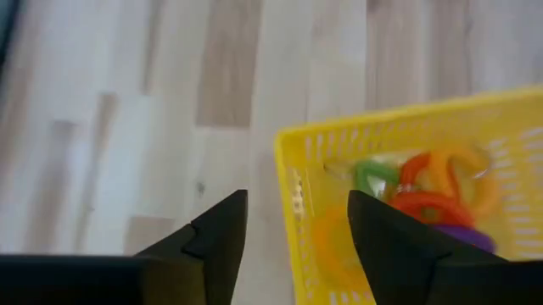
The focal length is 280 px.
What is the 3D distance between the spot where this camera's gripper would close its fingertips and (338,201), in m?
0.094

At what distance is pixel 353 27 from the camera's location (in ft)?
0.723

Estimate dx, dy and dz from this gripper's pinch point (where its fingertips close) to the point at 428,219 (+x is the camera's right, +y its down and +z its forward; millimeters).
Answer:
(84, 21, 56)

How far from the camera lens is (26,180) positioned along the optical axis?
0.753ft

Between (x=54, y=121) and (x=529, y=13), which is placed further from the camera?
(x=54, y=121)

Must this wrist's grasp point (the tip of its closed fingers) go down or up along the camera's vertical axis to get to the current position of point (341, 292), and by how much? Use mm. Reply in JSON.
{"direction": "down", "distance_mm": 75}

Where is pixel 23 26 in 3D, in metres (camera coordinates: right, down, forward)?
(-0.236, -0.121, 0.260)

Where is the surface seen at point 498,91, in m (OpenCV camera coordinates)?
(0.164, -0.046, 0.198)

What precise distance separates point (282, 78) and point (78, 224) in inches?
7.87

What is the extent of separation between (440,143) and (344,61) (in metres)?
0.093

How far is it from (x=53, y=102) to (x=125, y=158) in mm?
90

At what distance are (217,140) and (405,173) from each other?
13.8 cm

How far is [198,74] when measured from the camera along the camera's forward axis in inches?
9.01

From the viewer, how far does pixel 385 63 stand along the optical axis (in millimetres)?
212

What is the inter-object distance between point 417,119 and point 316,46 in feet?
0.345

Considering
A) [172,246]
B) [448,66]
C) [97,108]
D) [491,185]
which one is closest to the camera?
[172,246]

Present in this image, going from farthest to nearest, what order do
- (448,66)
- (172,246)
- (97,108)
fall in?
(97,108) > (448,66) > (172,246)

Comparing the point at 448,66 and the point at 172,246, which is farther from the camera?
the point at 448,66

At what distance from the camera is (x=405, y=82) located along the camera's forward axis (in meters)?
0.207

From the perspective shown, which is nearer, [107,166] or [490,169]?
[490,169]

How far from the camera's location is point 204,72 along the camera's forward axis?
22.8 cm

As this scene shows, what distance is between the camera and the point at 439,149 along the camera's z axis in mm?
184

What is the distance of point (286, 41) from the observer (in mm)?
225

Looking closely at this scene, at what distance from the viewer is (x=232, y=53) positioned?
0.229 m

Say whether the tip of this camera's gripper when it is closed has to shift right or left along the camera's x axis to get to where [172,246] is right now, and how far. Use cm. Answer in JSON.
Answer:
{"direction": "left", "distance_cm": 3.3}

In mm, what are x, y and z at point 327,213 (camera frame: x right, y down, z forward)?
(38, 42, 193)

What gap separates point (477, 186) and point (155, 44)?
0.273 metres
